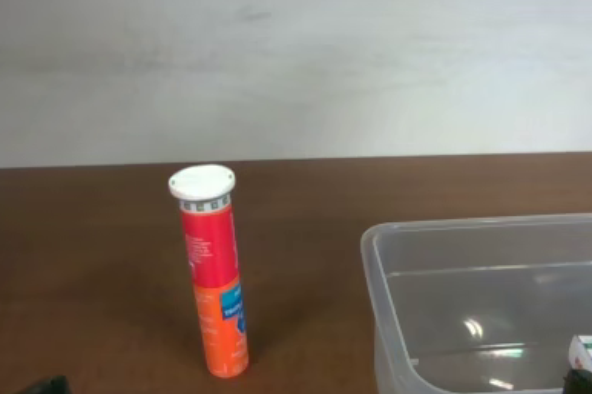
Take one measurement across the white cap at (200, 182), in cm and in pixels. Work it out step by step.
Physical span ≈ 3.4 cm
Opposite edges: (169, 182), (233, 182)
Span in pixels = 233 - 169 = 64 px
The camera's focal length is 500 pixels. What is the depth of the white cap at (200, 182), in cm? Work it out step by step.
Depth = focal length * physical span / span in pixels = 500 * 3.4 / 64 = 26.6 cm
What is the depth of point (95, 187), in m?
0.57
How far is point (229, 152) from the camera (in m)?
0.63
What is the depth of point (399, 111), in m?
0.61
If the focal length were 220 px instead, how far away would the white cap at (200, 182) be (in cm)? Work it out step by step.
Depth = focal length * physical span / span in pixels = 220 * 3.4 / 64 = 11.7 cm
